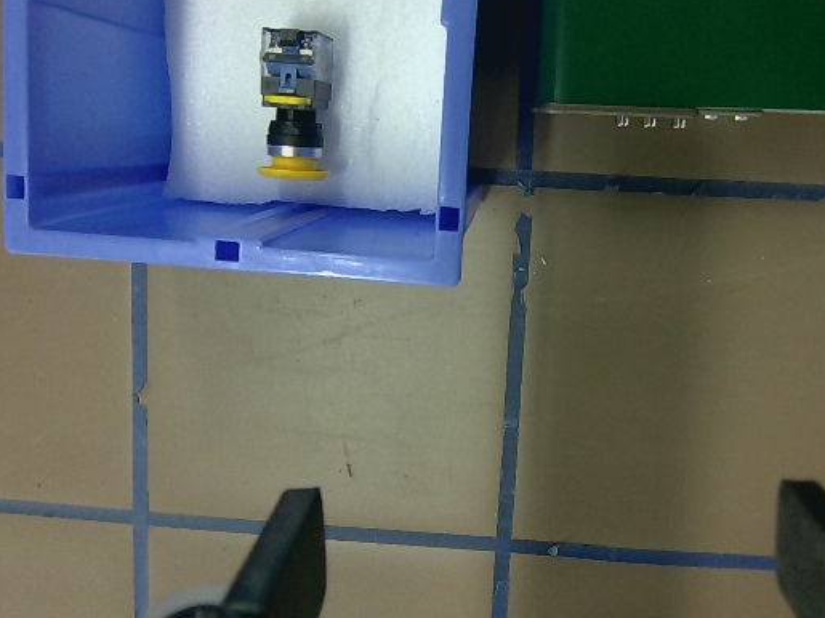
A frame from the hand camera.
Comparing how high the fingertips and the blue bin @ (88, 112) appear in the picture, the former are lower.
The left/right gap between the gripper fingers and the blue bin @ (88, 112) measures 20.6 centimeters to the left.
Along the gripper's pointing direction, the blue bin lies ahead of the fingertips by 20.9 centimeters.
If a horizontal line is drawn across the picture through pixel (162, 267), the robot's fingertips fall below it.
